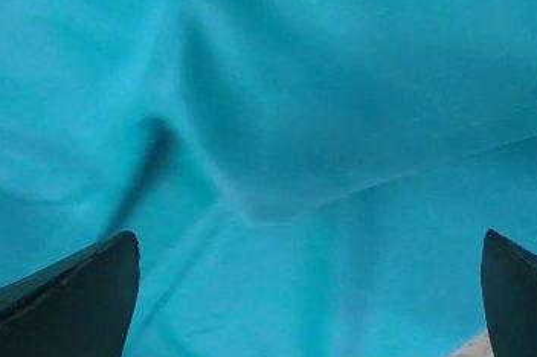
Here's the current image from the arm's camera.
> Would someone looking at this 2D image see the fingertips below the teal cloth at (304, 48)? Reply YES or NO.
YES
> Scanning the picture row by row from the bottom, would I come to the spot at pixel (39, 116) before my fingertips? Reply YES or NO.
NO
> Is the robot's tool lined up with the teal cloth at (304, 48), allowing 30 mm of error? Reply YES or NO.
YES
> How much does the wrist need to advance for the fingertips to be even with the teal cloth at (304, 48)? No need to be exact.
About 6 cm
